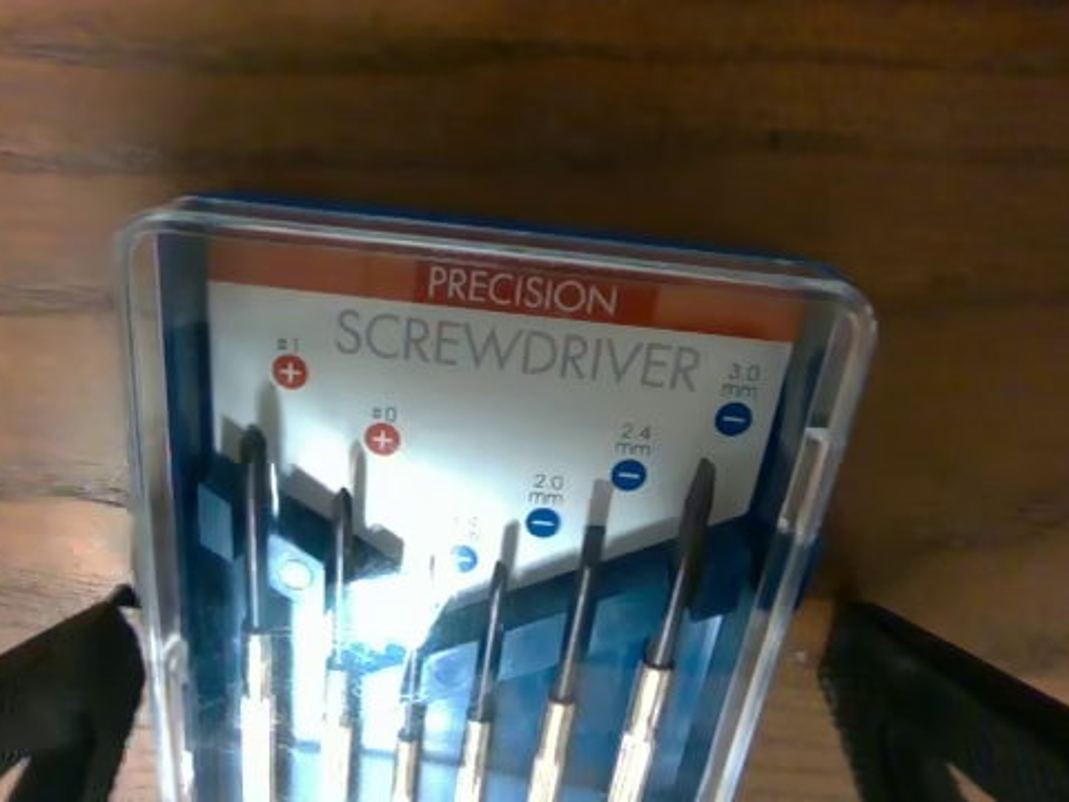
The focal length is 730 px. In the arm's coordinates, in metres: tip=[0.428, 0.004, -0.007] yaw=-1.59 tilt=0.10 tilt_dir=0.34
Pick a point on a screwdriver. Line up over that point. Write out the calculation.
Screwdriver: at (653, 671)
Where the gripper would land: (475, 663)
Gap right in the picture ≈ 0.023 m
Gap up in the picture ≈ 0.000 m
Picture right, in the arm's axes = (cos(yaw), sin(yaw)) = (cos(-1.59), sin(-1.59)) = (-0.019, -1.000)
Picture up, in the arm's axes = (-sin(yaw), cos(yaw)) = (1.000, -0.019)
Move = gap right · picture right + gap up · picture up = 0.023 · (-0.019, -1.000) + 0.000 · (1.000, -0.019) = (0.000, -0.023) m
New position = tip + move = (0.428, 0.004) + (0.000, -0.023) = (0.428, -0.019) m
Distance to move = √(0.000² + (-0.023)²) = 0.023 m
Lined up before the move (within 0.02 m)? 0.023 ≥ 0.02, so no
